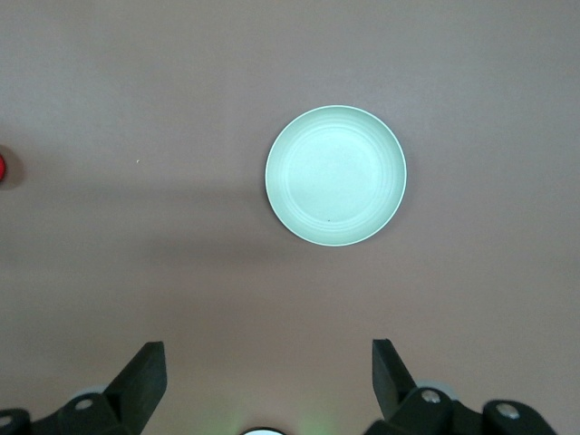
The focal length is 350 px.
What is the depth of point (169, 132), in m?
0.581
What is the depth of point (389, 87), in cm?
54.7
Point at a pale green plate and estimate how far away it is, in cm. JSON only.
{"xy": [337, 169], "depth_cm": 57.6}
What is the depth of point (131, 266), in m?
0.633
